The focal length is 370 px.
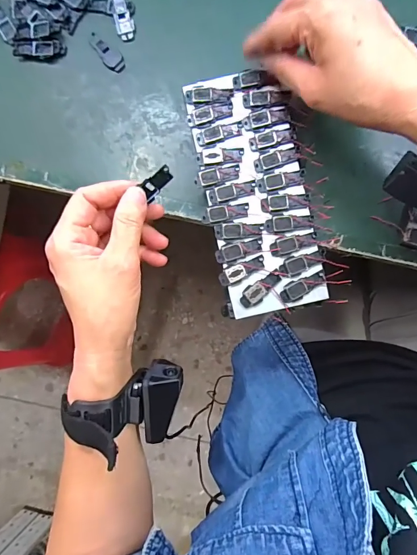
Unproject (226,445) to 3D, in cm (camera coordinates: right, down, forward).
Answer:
(2.2, 19.8, 42.8)

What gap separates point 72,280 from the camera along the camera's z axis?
0.268 metres

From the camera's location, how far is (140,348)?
3.453 feet

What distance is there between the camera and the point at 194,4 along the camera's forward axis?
346 millimetres

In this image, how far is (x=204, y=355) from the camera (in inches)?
41.09

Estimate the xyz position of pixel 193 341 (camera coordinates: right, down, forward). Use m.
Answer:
(-0.040, 0.184, 1.052)

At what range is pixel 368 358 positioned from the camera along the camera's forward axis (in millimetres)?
419

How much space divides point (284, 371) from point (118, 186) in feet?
0.850

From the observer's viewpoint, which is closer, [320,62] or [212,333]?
[320,62]

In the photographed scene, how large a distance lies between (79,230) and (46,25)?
21.2 centimetres

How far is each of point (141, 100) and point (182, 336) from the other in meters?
0.791

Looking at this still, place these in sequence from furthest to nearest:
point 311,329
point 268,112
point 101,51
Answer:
point 311,329
point 101,51
point 268,112

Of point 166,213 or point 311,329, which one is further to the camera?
point 311,329

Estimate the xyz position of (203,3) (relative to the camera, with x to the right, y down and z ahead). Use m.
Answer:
(-0.003, -0.246, 0.346)

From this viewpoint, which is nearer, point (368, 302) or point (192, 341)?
point (368, 302)

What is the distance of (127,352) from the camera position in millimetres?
295

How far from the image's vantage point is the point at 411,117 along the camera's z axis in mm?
223

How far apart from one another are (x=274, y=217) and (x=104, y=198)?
0.134 metres

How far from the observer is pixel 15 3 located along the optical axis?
0.359 m

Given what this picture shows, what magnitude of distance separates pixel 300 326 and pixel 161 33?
0.343 m

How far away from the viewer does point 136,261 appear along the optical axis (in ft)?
0.905

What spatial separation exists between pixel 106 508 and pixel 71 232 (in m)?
0.217

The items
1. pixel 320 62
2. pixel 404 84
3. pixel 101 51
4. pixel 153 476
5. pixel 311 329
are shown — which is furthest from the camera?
pixel 153 476
